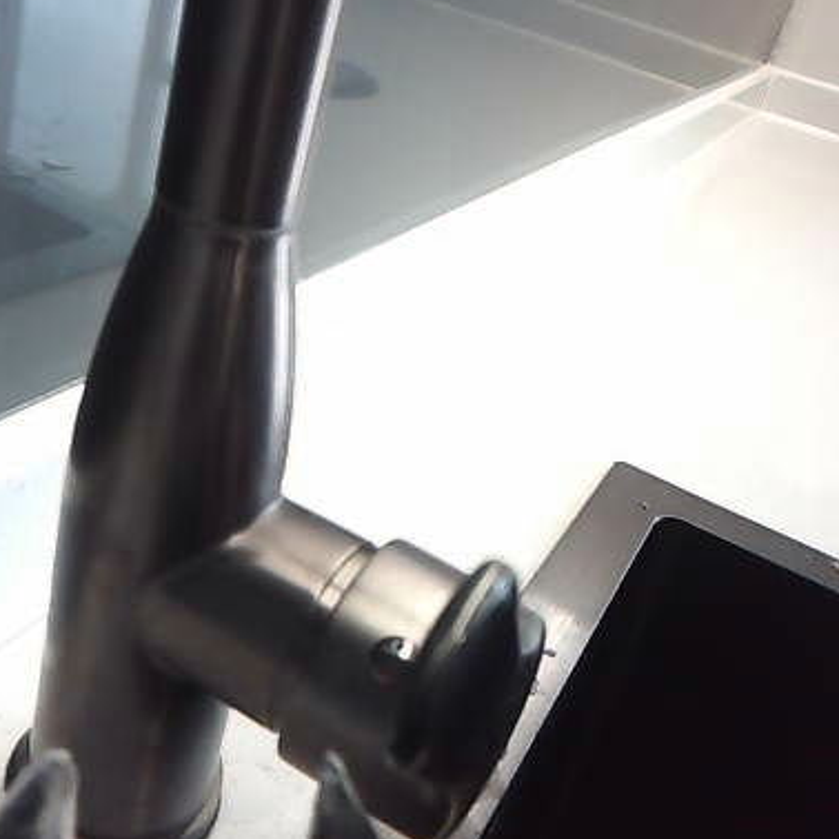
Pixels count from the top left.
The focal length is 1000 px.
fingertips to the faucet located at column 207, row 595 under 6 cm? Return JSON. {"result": false}
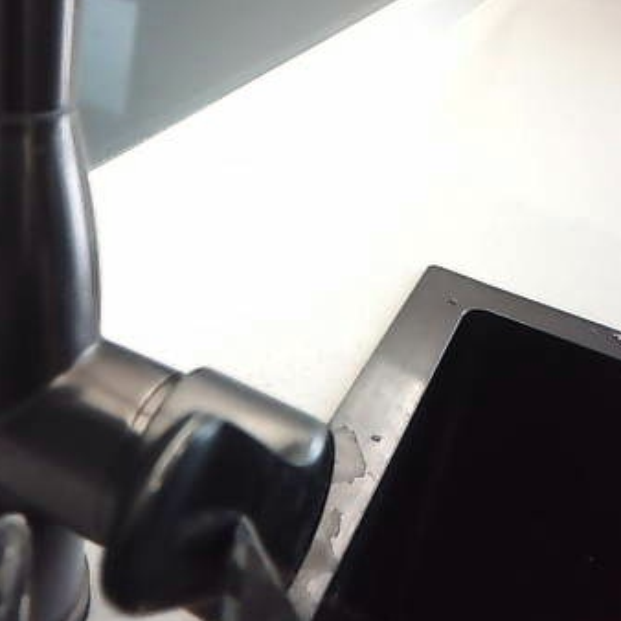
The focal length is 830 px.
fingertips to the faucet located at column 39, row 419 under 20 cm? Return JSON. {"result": true}
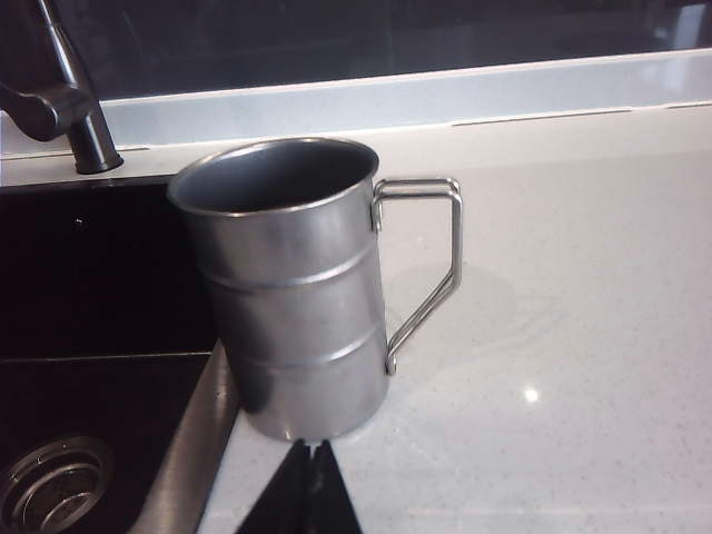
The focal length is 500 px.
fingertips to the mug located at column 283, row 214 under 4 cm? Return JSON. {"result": false}
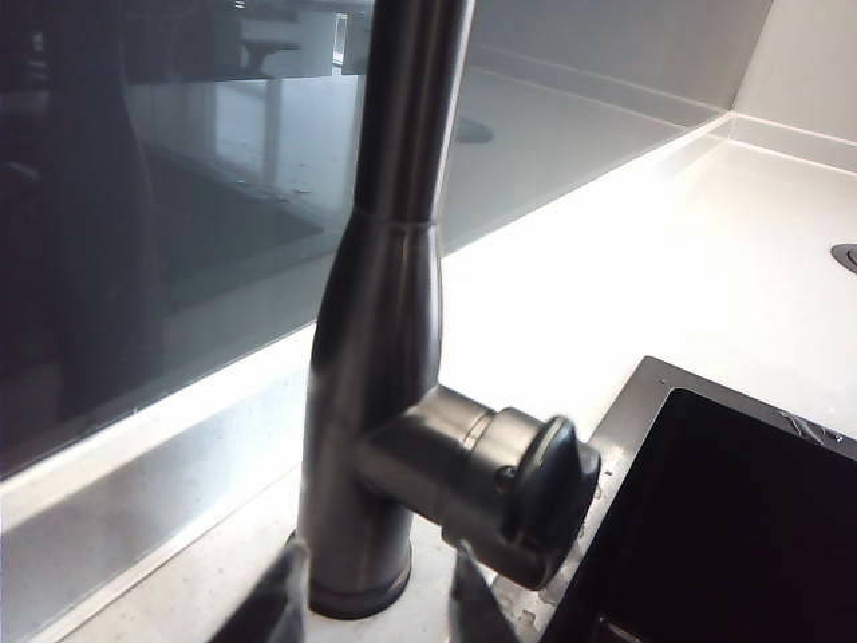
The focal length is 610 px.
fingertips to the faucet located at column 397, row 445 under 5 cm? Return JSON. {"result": false}
